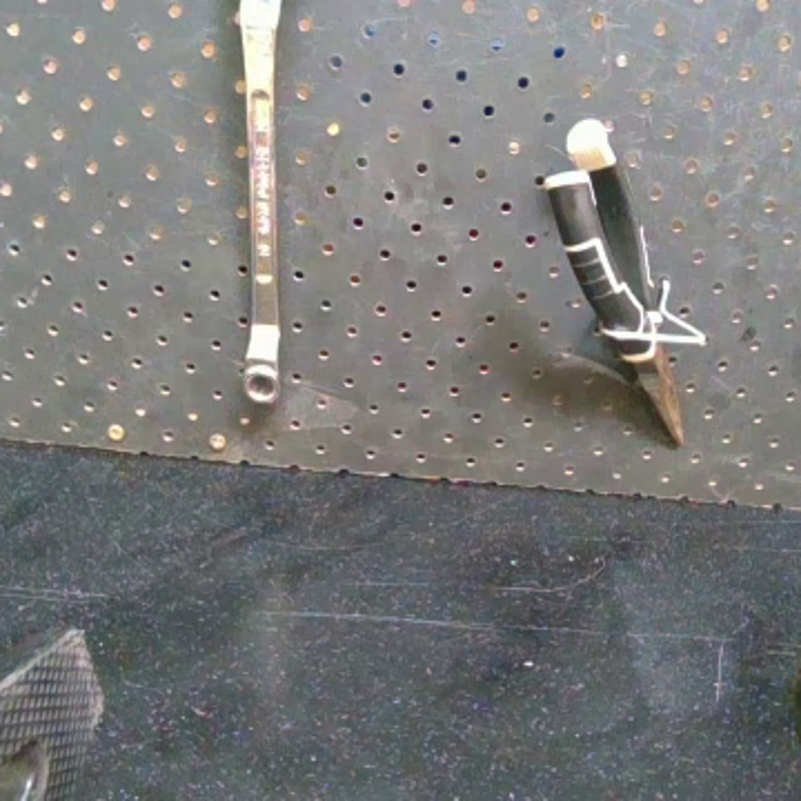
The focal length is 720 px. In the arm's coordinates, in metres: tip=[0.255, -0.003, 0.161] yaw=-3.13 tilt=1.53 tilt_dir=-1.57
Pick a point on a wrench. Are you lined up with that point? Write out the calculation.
Wrench: at (259, 201)
Spot straight below the gripper: below the picture
Gap right in the picture ≈ -0.086 m
Gap up in the picture ≈ 0.240 m
Picture right, in the arm's axes = (cos(yaw), sin(yaw)) = (cos(-3.13), sin(-3.13)) = (-1.000, -0.012)
Picture up, in the arm's axes = (-sin(yaw), cos(yaw)) = (0.012, -1.000)
Move = gap right * picture right + gap up * picture up = -0.086 * (-1.000, -0.012) + 0.240 * (0.012, -1.000) = (0.089, -0.239) m
Target = tip + move = (0.255, -0.003) + (0.089, -0.239) = (0.344, -0.242) m
Distance to move = sqrt(0.089^2 + (-0.239)^2) = 0.255 m
Lined up (within 0.02 m)? 0.255 >= 0.02, so no
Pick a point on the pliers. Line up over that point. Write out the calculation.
Pliers: at (621, 281)
Spot straight below the gripper: below the picture
Gap right in the picture ≈ 0.068 m
Gap up in the picture ≈ 0.216 m
Picture right, in the arm's axes = (cos(yaw), sin(yaw)) = (cos(-3.13), sin(-3.13)) = (-1.000, -0.012)
Picture up, in the arm's axes = (-sin(yaw), cos(yaw)) = (0.012, -1.000)
Move = gap right * picture right + gap up * picture up = 0.068 * (-1.000, -0.012) + 0.216 * (0.012, -1.000) = (-0.065, -0.217) m
Target = tip + move = (0.255, -0.003) + (-0.065, -0.217) = (0.190, -0.220) m
Distance to move = sqrt((-0.065)^2 + (-0.217)^2) = 0.227 m
Already lined up (within 0.02 m)? 0.227 >= 0.02, so no
